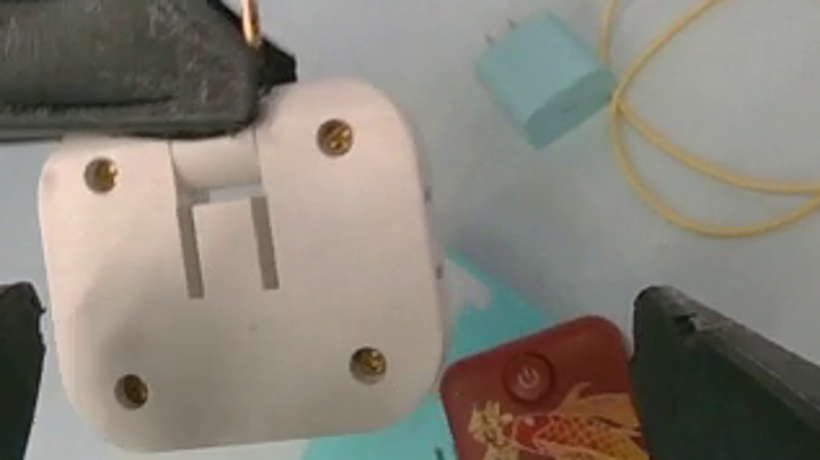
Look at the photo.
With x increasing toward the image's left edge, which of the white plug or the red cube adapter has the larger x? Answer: the white plug
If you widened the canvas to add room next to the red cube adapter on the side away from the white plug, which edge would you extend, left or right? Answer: right
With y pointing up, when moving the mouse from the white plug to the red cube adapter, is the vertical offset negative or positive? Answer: negative
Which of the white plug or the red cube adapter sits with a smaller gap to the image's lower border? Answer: the red cube adapter
